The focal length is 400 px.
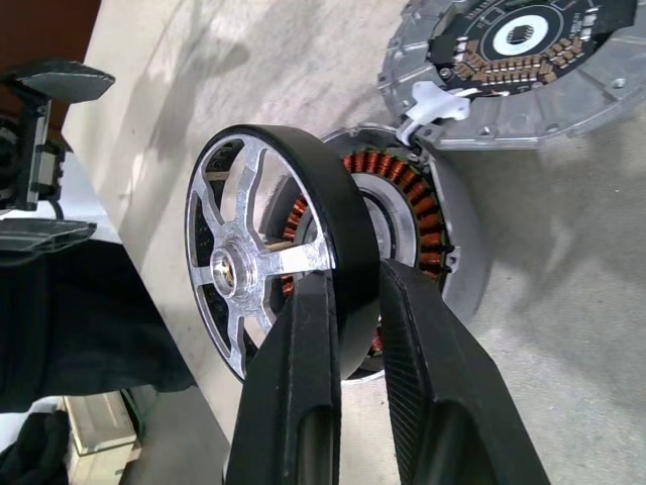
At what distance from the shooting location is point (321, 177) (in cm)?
9.9

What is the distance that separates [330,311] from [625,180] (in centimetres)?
9.5

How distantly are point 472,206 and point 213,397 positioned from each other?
0.188m

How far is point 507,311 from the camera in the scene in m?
0.129

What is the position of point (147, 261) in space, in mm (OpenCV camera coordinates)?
(-137, 14, 320)

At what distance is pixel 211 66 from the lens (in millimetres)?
287

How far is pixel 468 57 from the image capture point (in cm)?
13.2

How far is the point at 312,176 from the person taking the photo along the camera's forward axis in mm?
98

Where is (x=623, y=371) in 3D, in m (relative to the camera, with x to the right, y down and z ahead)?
(0.083, 0.035, 0.107)

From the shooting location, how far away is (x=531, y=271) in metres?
0.125

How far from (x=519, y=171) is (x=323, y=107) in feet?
0.338

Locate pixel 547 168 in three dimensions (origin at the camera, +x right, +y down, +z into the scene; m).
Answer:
(0.072, -0.024, 0.125)

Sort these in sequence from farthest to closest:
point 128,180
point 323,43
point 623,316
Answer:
1. point 128,180
2. point 323,43
3. point 623,316

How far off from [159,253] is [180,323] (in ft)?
0.207

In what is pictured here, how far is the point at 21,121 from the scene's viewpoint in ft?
0.724

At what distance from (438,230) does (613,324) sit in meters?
0.055

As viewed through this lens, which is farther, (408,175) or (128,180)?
(128,180)

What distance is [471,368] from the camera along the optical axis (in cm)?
6.3

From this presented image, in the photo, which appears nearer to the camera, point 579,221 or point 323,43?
point 579,221

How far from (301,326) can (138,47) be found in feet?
1.400

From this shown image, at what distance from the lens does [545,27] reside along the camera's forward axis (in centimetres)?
11.9

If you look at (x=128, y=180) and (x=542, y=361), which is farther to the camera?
(x=128, y=180)

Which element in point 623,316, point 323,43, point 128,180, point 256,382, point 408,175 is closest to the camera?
point 256,382
